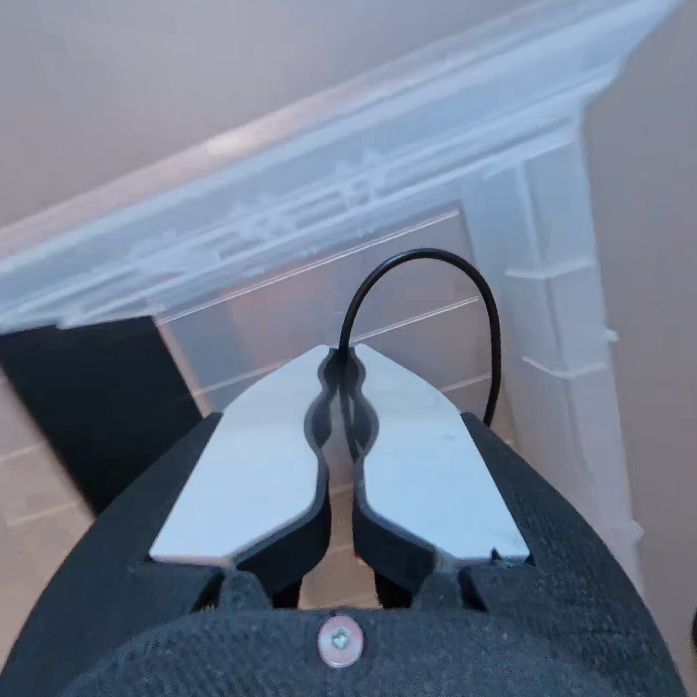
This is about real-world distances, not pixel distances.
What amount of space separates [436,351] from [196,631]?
5.50 inches

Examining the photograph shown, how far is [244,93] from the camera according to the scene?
146 millimetres

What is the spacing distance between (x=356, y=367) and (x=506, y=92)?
71 mm

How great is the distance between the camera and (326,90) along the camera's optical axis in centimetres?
14.6

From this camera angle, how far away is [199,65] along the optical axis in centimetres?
14.4

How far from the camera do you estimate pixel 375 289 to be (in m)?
0.16

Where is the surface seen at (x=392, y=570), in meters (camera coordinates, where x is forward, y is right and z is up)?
(0.069, 0.008, -0.042)

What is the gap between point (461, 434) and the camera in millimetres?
88

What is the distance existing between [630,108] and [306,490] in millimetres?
171

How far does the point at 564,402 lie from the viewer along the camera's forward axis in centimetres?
12.5

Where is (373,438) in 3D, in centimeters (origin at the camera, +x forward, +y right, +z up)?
(8.7, 0.6, -2.1)

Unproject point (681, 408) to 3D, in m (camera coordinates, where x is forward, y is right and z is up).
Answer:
(0.173, 0.149, -0.028)

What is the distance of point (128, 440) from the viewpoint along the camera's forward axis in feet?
0.39

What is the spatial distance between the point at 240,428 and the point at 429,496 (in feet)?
0.15

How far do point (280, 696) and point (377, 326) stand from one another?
0.14 meters

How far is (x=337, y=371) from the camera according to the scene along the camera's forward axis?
0.13 meters

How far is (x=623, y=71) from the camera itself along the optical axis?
5.62 inches
